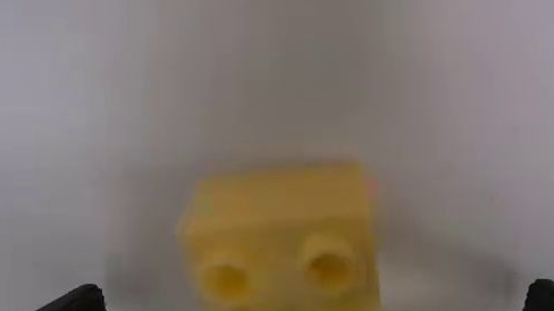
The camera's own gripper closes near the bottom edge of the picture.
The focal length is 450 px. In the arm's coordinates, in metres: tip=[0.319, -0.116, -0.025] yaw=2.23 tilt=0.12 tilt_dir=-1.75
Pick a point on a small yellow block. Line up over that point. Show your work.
Small yellow block: at (287, 268)
Going straight down, the gripper lands at: (316, 308)
Error right in the image ≈ -0.003 m
Error up in the image ≈ 0.024 m
Image right, in the arm's axes = (cos(yaw), sin(yaw)) = (cos(2.23), sin(2.23)) = (-0.612, 0.790)
Image up, in the arm's axes = (-sin(yaw), cos(yaw)) = (-0.790, -0.612)
Move = error right · image right + error up · image up = -0.003 · (-0.612, 0.790) + 0.024 · (-0.790, -0.612) = (-0.017, -0.017) m
New position = tip + move = (0.319, -0.116) + (-0.017, -0.017) = (0.302, -0.133) m
Distance to move = √((-0.017)² + (-0.017)²) = 0.024 m
Lined up before the move (within 0.02 m)? 0.024 ≥ 0.02, so no
